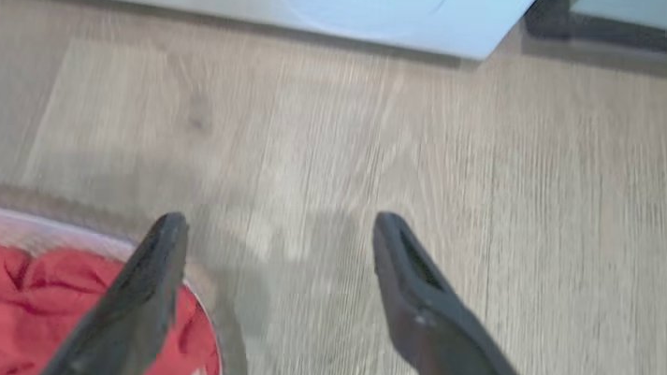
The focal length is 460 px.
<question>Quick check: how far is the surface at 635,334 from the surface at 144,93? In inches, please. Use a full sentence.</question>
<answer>Going straight from the surface at 635,334 to the surface at 144,93 covers 16.6 in.</answer>
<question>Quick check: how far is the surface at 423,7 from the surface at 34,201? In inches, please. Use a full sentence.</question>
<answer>Going straight from the surface at 423,7 to the surface at 34,201 covers 10.4 in.</answer>
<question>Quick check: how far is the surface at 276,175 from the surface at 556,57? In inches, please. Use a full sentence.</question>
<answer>Going straight from the surface at 276,175 to the surface at 556,57 covers 10.6 in.</answer>
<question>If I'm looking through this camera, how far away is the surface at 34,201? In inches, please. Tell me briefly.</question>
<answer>The surface at 34,201 is at a depth of 7.8 in.</answer>
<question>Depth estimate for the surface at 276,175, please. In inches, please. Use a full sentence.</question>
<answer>The z-distance from the camera to the surface at 276,175 is 14.3 in.</answer>
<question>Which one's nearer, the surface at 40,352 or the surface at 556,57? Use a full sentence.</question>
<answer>Between the surface at 40,352 and the surface at 556,57, the one more in the foreground is the surface at 40,352.</answer>
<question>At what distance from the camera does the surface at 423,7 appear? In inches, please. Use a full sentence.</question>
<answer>The surface at 423,7 lies at roughly 12.3 in from the camera.</answer>
